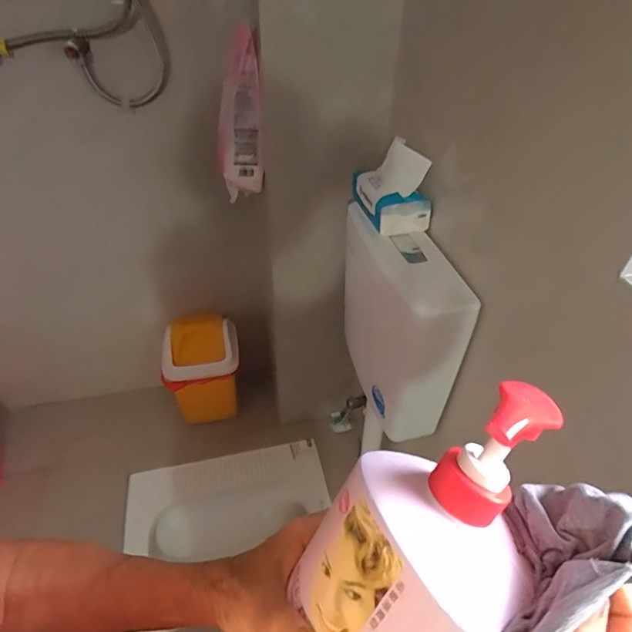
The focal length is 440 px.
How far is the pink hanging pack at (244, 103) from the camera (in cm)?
88.3
